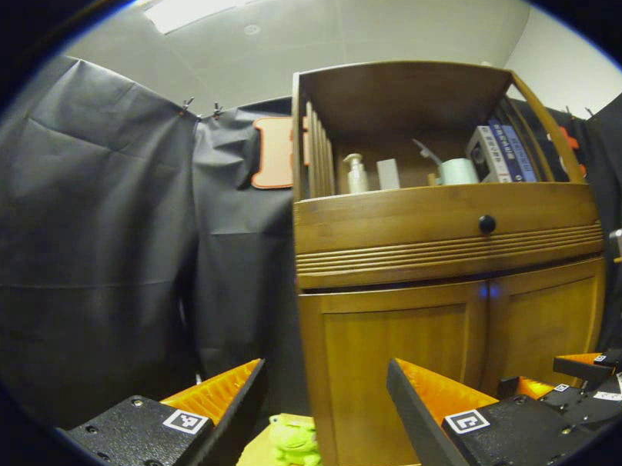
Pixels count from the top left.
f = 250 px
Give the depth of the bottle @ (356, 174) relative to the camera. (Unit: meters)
0.603m
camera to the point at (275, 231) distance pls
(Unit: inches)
28.2in
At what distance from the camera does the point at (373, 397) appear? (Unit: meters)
0.273m
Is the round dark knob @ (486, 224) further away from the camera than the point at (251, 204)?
nope
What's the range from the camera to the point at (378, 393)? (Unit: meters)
0.272m
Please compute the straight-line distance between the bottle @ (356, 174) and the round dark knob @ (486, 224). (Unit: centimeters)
38.8cm
